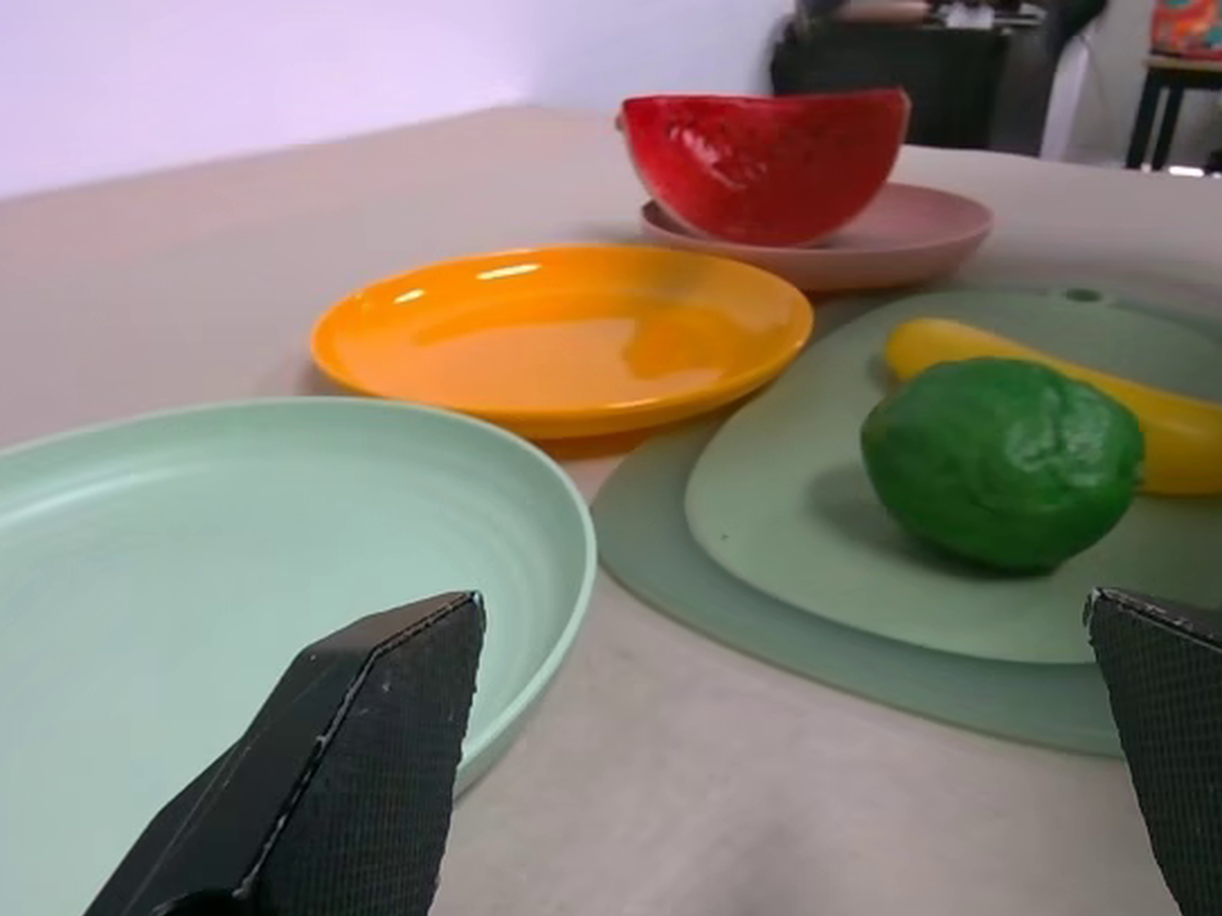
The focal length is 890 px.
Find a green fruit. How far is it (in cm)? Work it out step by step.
Position in the image: (1000, 460)
Opposite edges: (875, 407), (1124, 514)
Size in pixels = sqrt((1124 - 875)^2 + (514 - 407)^2) = 271 px
Real size: about 6.6 cm
Depth = focal length * real size / size in pixels = 890 * 6.6 / 271 = 21.7 cm
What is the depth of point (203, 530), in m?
0.25
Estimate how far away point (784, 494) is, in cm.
26.7
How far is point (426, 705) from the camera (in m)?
0.08
